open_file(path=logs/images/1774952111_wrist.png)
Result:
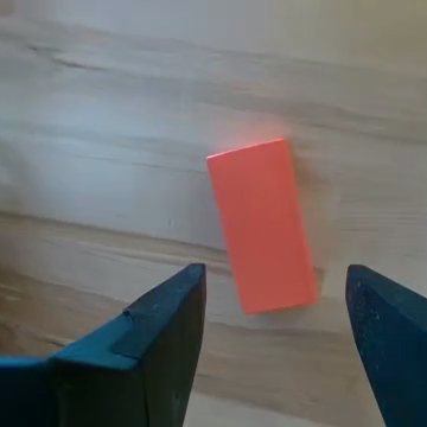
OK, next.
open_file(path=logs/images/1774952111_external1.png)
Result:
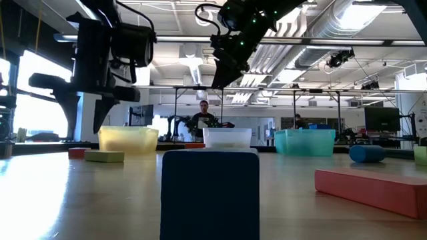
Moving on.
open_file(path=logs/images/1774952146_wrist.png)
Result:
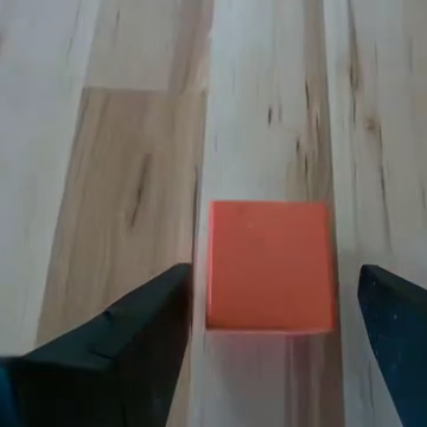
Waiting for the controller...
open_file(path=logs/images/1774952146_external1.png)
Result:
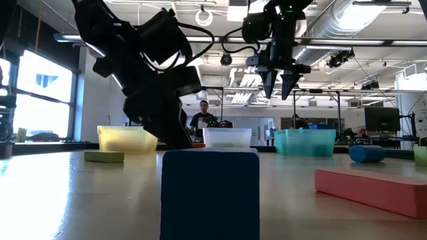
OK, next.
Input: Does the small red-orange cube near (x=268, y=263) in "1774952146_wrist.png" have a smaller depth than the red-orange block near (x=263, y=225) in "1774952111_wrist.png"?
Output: yes
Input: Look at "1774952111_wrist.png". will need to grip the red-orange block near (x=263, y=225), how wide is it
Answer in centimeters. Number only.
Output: 2.9
